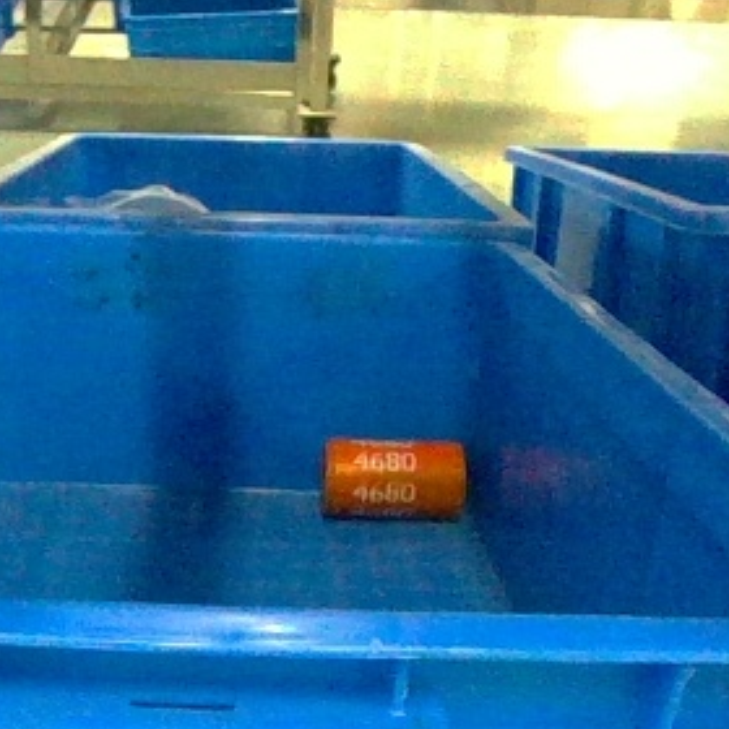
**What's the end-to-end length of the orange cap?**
Roughly 7.8 centimeters.

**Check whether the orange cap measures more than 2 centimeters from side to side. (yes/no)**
yes

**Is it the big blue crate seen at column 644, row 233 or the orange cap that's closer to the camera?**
The orange cap.

